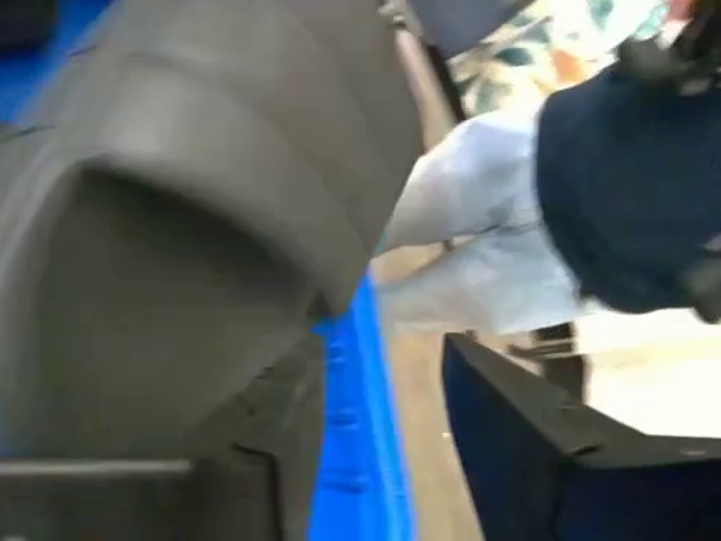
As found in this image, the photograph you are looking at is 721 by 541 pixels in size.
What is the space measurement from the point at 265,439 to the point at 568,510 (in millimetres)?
38

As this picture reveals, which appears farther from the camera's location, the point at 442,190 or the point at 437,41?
the point at 437,41

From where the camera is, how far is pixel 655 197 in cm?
59.1

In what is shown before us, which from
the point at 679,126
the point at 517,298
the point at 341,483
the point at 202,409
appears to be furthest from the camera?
the point at 517,298

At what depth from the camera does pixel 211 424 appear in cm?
6.5

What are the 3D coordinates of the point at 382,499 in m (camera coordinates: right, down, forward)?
(0.011, 0.118, 0.250)

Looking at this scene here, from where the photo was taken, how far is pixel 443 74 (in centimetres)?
177.1

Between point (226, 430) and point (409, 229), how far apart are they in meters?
0.958

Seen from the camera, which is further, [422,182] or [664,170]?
[422,182]

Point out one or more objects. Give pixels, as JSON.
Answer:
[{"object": "black slide", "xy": [165, 226]}]

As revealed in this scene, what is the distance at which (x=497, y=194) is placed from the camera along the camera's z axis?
836 mm

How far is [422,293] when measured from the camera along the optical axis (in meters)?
1.015

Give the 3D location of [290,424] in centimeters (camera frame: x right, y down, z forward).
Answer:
(-1.0, 2.1, 6.6)

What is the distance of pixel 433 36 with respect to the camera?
4.645 ft

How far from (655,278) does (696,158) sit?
16.6cm

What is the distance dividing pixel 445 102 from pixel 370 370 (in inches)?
65.43

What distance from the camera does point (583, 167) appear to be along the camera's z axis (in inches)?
26.20

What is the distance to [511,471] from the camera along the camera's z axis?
0.074 m
